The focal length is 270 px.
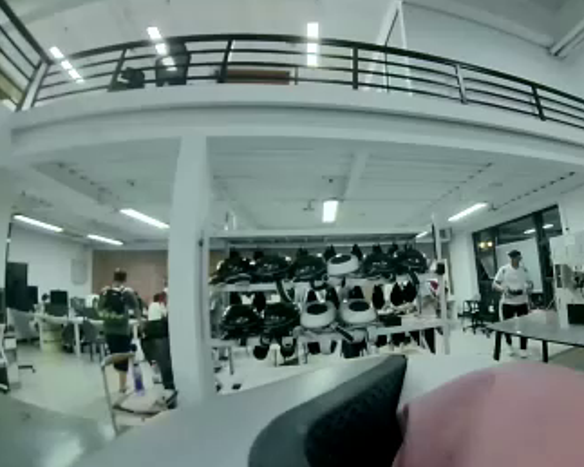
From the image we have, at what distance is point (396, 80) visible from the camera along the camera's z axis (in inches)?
103.39

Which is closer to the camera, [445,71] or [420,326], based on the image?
[420,326]

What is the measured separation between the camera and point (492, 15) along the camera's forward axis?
8.411 ft

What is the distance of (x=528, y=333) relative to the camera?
1151mm

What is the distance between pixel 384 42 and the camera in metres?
3.951

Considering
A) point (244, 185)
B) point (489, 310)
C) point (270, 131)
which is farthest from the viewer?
point (489, 310)

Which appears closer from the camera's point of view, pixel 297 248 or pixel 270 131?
pixel 270 131

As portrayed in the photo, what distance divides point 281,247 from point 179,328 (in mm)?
1214

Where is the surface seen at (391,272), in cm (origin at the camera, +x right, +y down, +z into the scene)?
(80.3, 33.5, 217.4)

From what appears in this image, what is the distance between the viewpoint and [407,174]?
11.491 ft

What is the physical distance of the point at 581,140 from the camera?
198.9 centimetres

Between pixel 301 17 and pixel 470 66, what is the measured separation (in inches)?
148.85

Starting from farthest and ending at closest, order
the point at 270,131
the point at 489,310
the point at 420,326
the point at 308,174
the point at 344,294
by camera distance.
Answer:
the point at 489,310
the point at 308,174
the point at 344,294
the point at 270,131
the point at 420,326

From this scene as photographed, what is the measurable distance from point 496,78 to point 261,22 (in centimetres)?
469.7

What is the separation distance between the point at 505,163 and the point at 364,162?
2028 millimetres

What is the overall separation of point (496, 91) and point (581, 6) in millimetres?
2941

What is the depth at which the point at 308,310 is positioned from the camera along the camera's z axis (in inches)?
89.39

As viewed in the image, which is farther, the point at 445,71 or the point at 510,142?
the point at 445,71

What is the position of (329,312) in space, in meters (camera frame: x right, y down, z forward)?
(0.285, 0.645, 2.229)

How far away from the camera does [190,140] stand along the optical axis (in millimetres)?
2359

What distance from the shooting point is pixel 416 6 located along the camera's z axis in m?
2.884

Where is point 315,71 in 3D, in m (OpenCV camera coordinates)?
(0.147, -1.685, 2.680)

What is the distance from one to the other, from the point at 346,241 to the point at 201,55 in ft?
8.482
